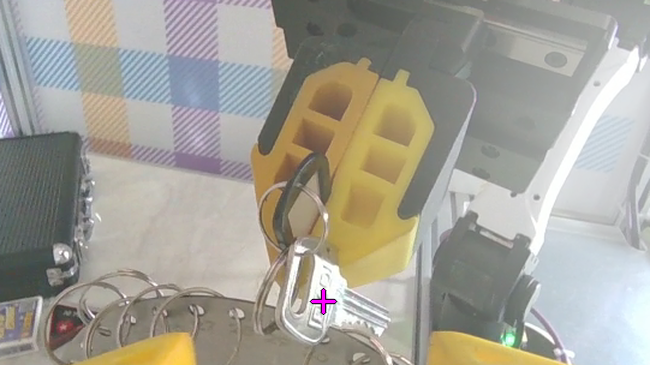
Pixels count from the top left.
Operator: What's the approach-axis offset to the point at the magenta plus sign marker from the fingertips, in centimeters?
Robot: 2.7cm
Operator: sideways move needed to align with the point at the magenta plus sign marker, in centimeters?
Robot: 0.4cm right
